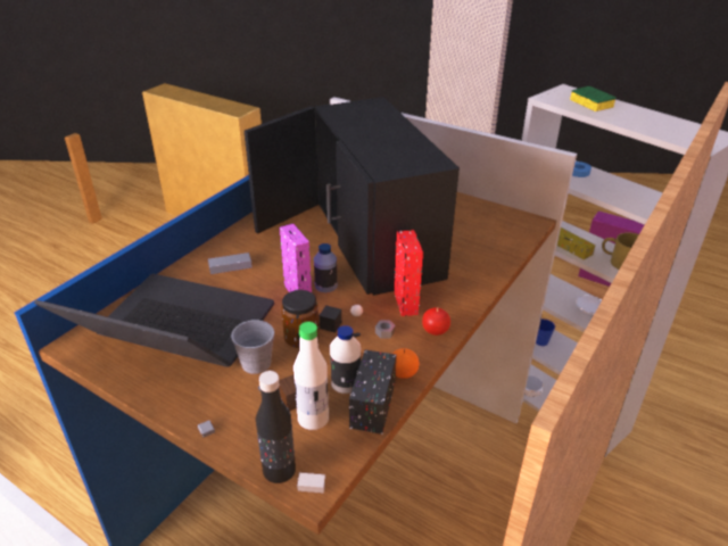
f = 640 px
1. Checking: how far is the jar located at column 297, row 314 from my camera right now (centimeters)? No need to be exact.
Around 134 centimetres
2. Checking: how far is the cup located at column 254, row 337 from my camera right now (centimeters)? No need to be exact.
Around 136 centimetres
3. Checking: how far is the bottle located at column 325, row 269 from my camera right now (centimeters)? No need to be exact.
Around 153 centimetres
